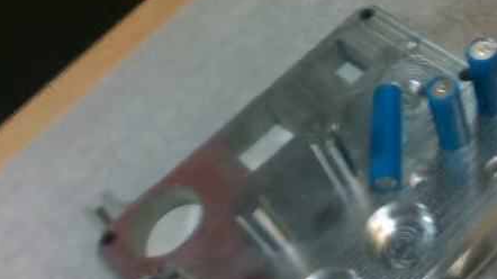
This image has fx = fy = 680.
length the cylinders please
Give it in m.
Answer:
0.067
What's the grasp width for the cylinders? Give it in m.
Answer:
0.017
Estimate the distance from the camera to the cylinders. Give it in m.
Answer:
0.390
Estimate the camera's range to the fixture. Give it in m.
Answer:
0.361
